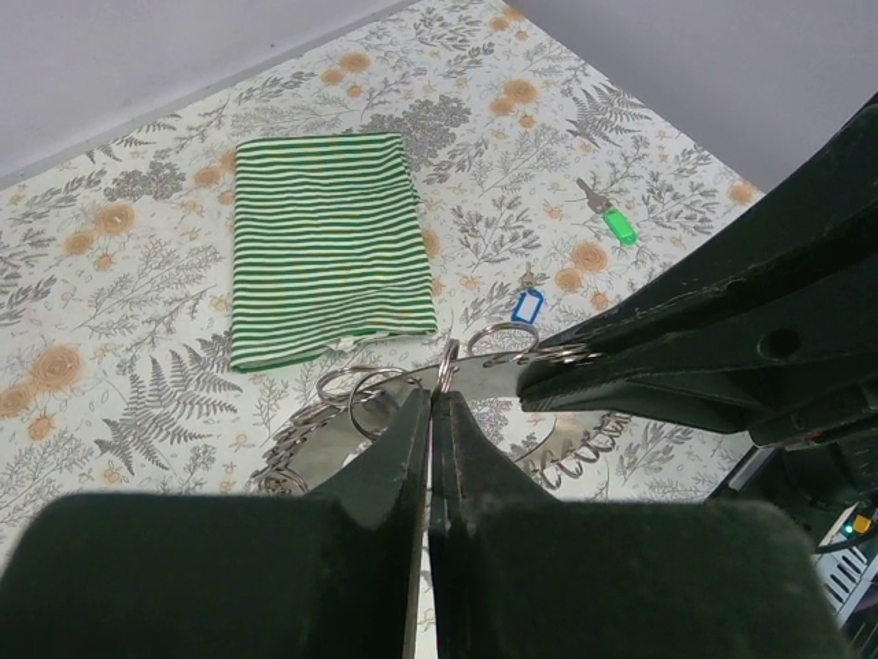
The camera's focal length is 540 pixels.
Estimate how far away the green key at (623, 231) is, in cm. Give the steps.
True span: about 4.8 cm
Opposite edges: (609, 210), (633, 244)
Span in the image = sqrt((633 - 609)^2 + (244 - 210)^2) = 42 px
Distance = focal length * true span / span in the image = 540 * 4.8 / 42 = 61.7 cm
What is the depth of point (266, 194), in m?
0.58
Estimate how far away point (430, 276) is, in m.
0.54
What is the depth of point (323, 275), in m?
0.54
